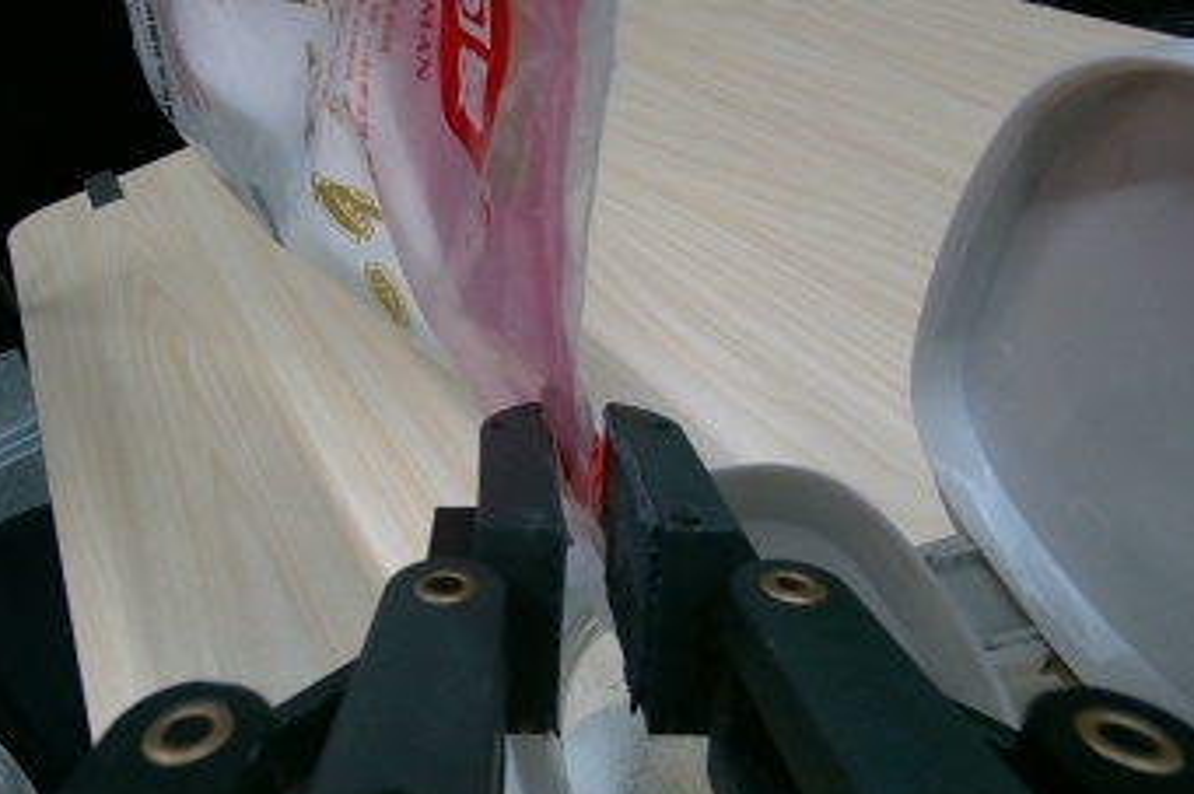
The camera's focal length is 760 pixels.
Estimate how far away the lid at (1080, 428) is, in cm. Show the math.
Physical size ≈ 8.1 cm
Edge pixels: (1080, 68), (1080, 673)
Size in the image = 673 - 68 = 605 px
Depth = focal length · physical size / size in the image = 760 · 8.1 / 605 = 10.2 cm
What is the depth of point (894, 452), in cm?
26.1
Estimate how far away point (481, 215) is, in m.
0.13
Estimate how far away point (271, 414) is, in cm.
32.9
